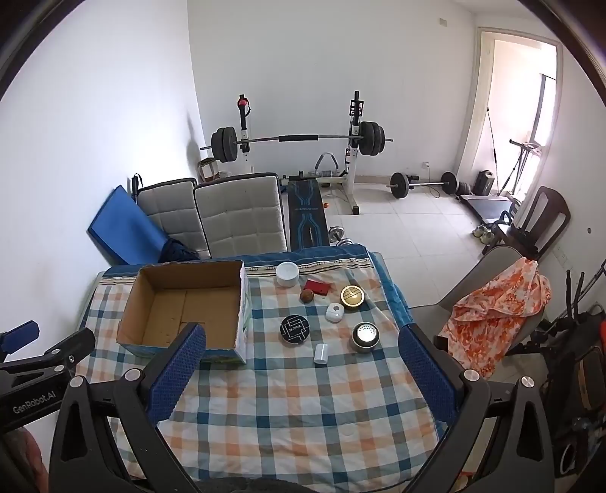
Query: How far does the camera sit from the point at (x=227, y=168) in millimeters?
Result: 2146 millimeters
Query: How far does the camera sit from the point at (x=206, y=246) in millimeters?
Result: 1190 millimeters
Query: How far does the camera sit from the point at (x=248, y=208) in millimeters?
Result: 1020 millimeters
